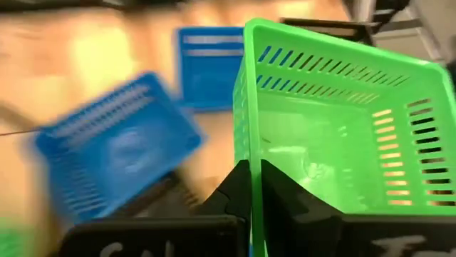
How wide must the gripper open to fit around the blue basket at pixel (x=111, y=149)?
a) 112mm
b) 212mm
a
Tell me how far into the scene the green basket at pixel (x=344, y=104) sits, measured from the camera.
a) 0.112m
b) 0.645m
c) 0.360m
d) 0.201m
d
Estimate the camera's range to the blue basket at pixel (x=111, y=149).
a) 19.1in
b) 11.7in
b
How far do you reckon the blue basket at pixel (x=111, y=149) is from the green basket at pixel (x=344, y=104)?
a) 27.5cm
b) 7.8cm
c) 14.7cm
a
